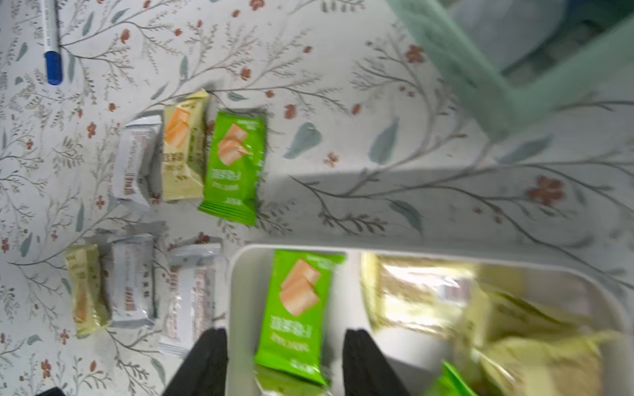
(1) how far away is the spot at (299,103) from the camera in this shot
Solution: Close to 26.2 centimetres.
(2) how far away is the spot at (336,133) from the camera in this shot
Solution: Close to 24.9 centimetres.
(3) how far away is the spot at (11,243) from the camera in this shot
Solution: Close to 41.6 centimetres.
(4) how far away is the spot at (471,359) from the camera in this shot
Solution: Close to 18.4 centimetres.
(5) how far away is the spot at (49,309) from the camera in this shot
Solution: Close to 37.7 centimetres.
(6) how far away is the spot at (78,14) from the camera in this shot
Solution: Close to 38.3 centimetres.
